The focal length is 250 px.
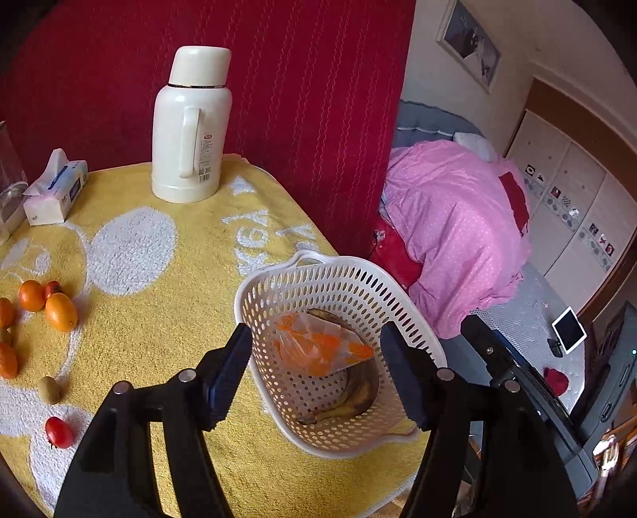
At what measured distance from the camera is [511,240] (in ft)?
2.971

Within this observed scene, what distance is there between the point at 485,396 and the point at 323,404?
16.7cm

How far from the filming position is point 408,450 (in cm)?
18.0

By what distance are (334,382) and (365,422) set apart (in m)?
0.061

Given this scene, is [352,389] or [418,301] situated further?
[418,301]

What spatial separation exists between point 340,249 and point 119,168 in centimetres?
97.8

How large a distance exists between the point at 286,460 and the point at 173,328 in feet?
0.529

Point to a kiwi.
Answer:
[49,389]

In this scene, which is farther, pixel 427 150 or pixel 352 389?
pixel 427 150

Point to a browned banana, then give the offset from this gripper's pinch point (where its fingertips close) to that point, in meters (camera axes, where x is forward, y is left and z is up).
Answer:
[358,399], offset (0.062, -0.038, -0.086)

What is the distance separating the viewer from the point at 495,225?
836 millimetres

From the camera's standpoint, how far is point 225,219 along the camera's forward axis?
342mm

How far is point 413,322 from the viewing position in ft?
0.745

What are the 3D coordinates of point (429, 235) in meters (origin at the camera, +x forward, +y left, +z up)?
(0.998, -0.500, 0.123)

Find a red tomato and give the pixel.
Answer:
(59, 432)

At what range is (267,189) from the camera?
0.443 metres

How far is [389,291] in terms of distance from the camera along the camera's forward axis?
249mm

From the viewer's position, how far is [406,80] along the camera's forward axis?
3.656 ft

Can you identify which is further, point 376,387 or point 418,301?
point 418,301

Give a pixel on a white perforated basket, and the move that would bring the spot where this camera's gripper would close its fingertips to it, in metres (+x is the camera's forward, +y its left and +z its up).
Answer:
(279,275), offset (0.086, 0.032, 0.024)

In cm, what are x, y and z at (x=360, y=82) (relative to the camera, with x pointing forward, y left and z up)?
(77.7, -17.8, 72.5)

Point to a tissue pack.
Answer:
(56, 191)

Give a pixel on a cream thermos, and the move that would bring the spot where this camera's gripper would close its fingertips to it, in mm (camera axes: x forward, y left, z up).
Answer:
[191, 128], offset (110, 153, 201)
